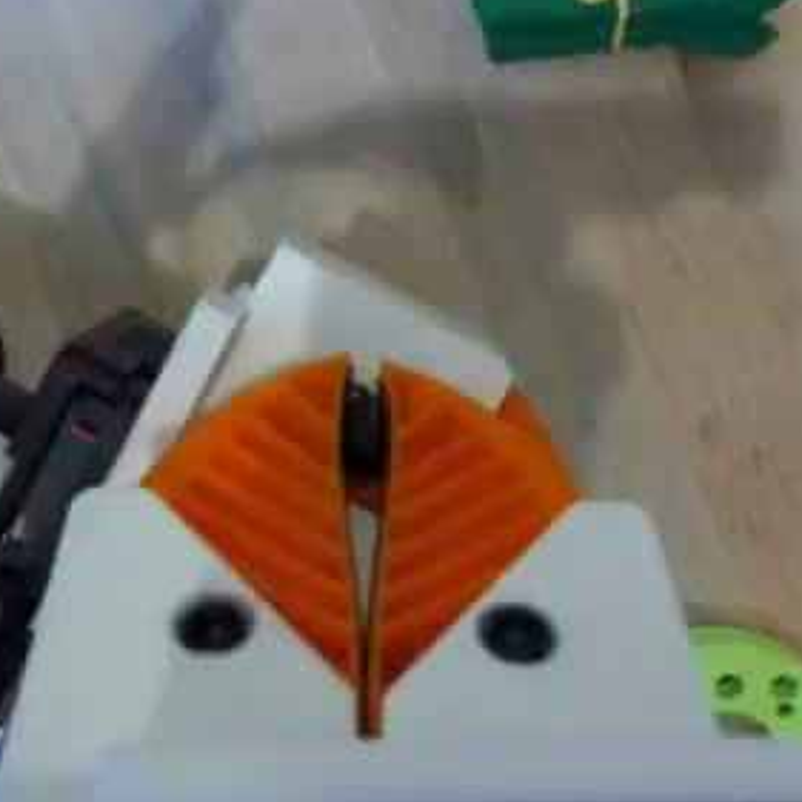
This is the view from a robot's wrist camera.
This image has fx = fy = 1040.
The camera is 37 cm above the work surface.
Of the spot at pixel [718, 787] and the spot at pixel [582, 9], the spot at pixel [582, 9] is lower.
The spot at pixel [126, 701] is 29 cm above the work surface.
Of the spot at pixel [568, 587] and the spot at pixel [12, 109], the spot at pixel [568, 587] is higher.
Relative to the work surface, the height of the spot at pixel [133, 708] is 29 cm.
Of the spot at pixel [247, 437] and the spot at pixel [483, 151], the spot at pixel [483, 151] is lower.
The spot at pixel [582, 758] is 29 cm above the work surface.
